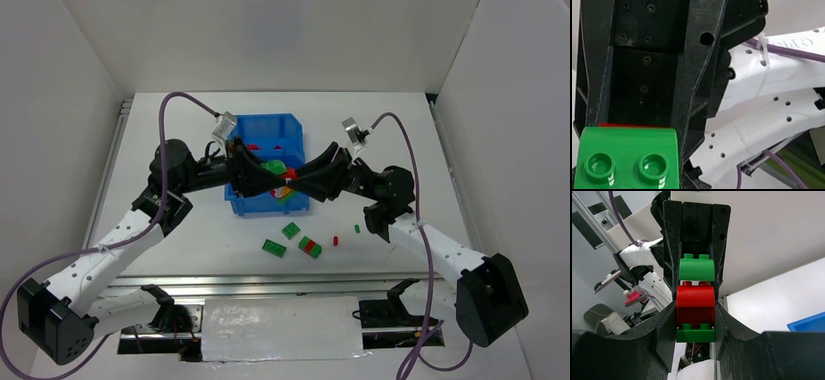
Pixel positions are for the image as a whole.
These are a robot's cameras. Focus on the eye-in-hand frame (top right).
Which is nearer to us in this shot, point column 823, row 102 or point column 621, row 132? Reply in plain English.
Point column 621, row 132 is nearer the lens.
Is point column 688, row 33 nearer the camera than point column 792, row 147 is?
Yes.
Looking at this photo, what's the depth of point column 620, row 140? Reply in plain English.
11.7 centimeters, roughly.
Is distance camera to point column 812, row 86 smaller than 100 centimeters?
Yes.
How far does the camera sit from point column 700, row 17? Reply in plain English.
It's about 19.7 centimeters away.
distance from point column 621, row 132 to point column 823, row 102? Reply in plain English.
About 41.0 centimeters.
